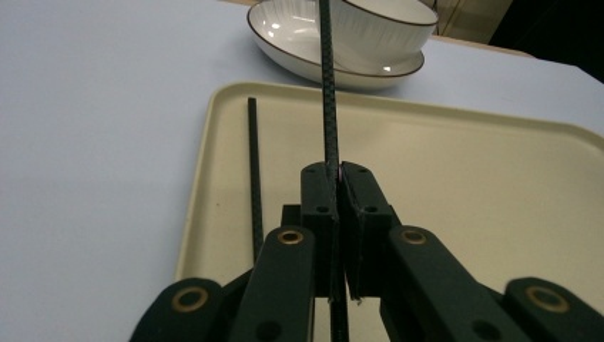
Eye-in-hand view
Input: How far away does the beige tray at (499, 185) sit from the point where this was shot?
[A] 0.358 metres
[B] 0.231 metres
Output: B
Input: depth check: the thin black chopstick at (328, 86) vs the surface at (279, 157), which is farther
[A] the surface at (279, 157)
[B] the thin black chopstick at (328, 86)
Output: A
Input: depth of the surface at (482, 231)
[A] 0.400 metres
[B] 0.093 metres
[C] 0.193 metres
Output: C
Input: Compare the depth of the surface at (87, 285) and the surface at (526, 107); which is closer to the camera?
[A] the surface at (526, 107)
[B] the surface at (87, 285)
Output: B
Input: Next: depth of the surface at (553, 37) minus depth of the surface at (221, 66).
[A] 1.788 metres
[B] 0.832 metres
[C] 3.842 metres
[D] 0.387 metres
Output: B
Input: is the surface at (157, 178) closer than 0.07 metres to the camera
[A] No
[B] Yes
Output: A
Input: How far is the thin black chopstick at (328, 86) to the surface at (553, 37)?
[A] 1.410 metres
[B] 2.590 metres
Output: A
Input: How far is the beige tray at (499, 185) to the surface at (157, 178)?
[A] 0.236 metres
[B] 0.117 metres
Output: A
